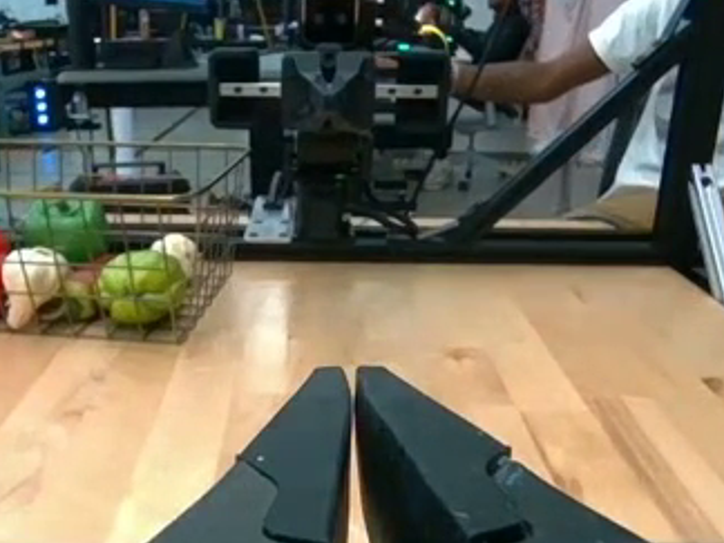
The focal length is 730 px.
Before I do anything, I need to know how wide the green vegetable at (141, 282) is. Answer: Around 6.9 centimeters, I'd say.
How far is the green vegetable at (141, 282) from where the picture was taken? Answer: The green vegetable at (141, 282) sits about 57.7 centimeters away.
